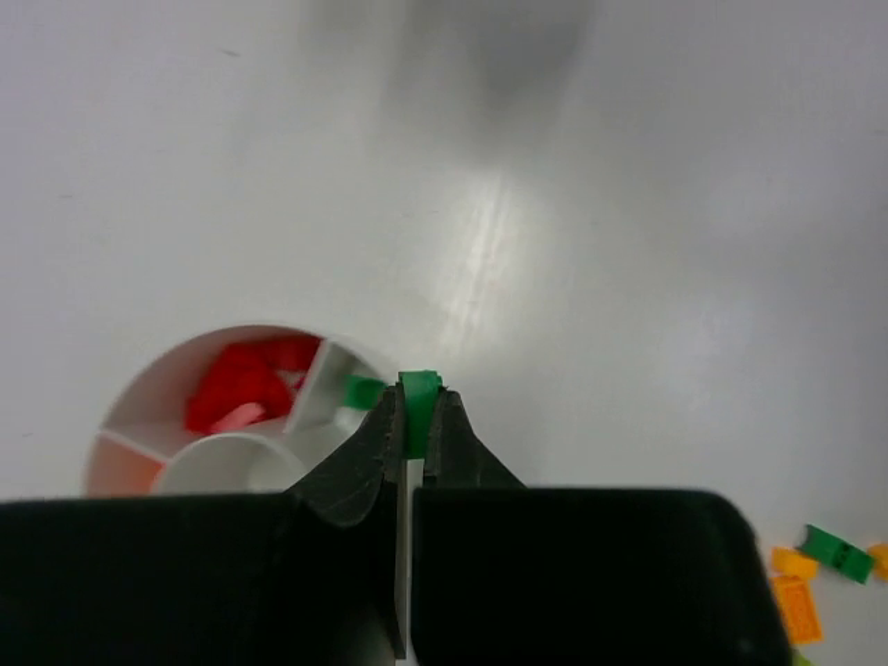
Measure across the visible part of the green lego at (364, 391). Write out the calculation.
True size ≈ 1.7 cm
Edges: (362, 410), (367, 377)
Size in pixels = √((367 − 362)² + (410 − 377)²) = 33 px
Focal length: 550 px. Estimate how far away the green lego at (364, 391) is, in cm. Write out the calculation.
Distance from the camera = focal length × true size / size in pixels = 550 × 1.7 / 33 = 28.3 cm
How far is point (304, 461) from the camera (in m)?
0.21
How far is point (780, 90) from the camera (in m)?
0.32
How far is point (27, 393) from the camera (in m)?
0.32
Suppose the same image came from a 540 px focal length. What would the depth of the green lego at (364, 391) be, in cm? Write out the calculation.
Distance from the camera = focal length × true size / size in pixels = 540 × 1.7 / 33 = 27.8 cm
